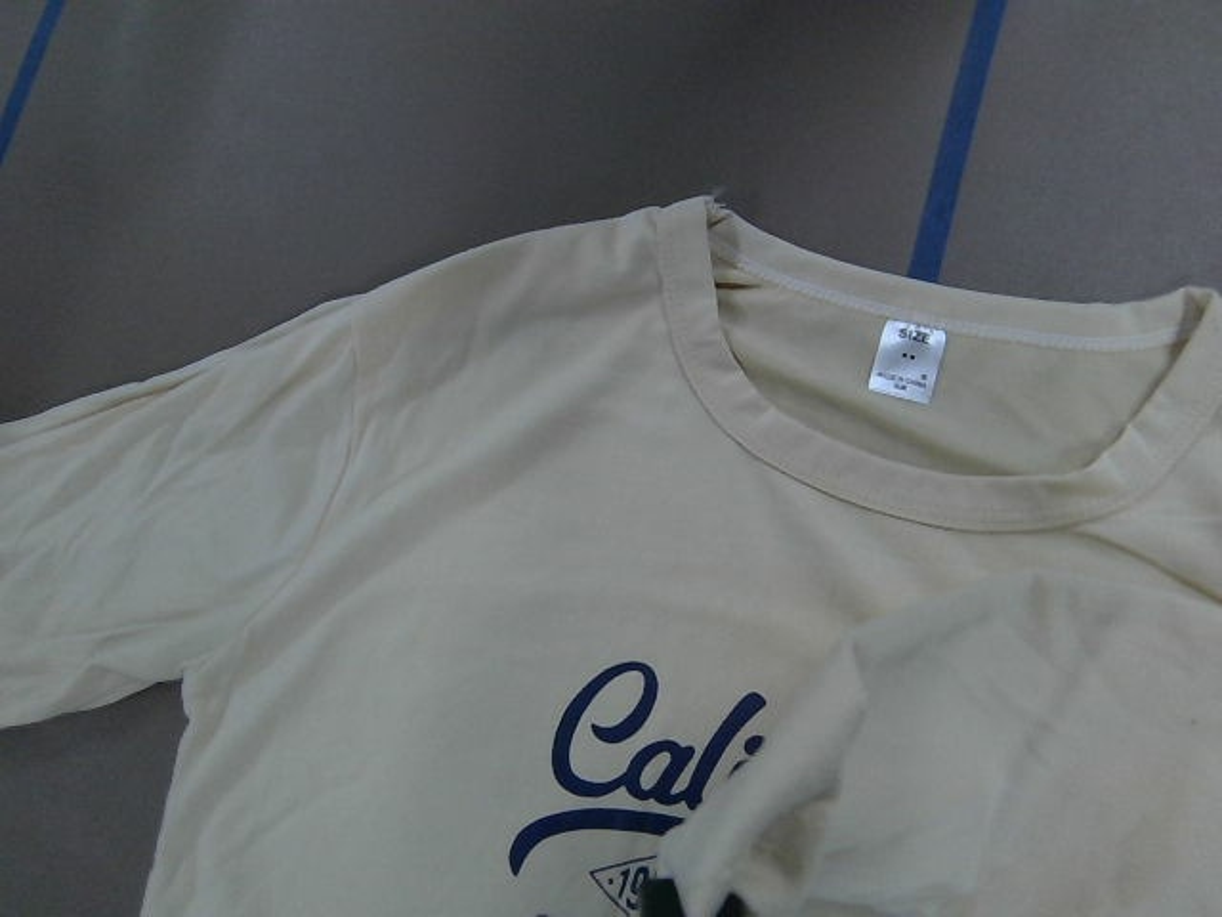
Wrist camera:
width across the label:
2 cm
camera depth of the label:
30 cm
